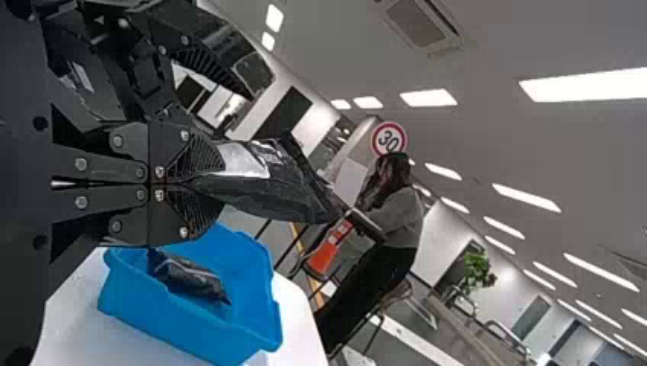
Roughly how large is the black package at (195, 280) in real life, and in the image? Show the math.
Real span: about 11.9 cm
Edges: (148, 265), (225, 291)
Apparent span = sqrt((225 - 148)^2 + (291 - 265)^2) = 81 px
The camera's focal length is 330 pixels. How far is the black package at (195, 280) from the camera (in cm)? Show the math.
Depth = focal length * real span / apparent span = 330 * 11.9 / 81 = 48.5 cm
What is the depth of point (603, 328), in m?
6.34
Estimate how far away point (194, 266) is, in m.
0.51
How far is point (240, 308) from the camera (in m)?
0.55
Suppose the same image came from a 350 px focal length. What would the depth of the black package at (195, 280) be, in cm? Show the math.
Depth = focal length * real span / apparent span = 350 * 11.9 / 81 = 51.4 cm
